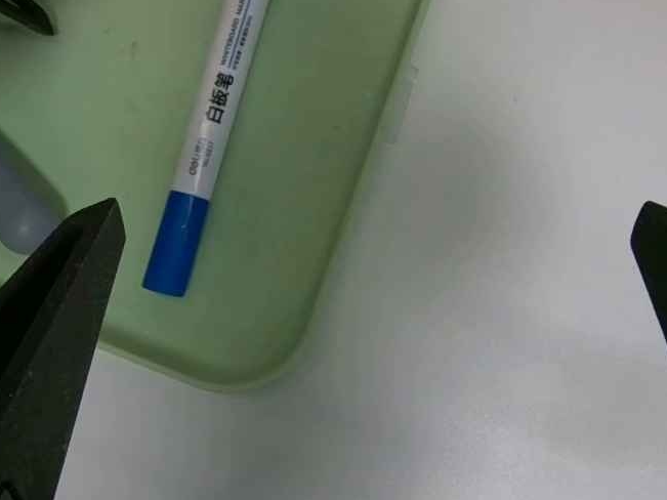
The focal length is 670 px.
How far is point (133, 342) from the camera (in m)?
0.260
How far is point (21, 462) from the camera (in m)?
0.079
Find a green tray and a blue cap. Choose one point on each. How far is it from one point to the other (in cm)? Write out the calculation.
Green tray: pixel (82, 91), depth ≈ 27.1 cm
Blue cap: pixel (169, 271), depth ≈ 24.7 cm
Gap in the image plane ≈ 8.3 cm
Depth gap = 27.1 − 24.7 = 2.4 cm
Distance = √(gap in the image plane² + depth gap²) = √(8.3² + 2.4²) = 8.6 cm
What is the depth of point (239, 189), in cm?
25.9
